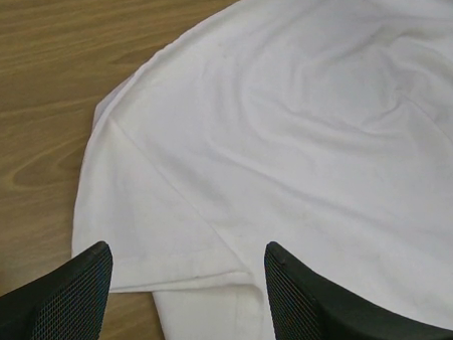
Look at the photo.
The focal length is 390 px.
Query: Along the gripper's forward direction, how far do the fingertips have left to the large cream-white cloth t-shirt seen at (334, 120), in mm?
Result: Close to 214 mm.
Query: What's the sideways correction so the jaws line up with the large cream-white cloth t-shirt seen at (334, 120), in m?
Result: Roughly 0.131 m to the right.
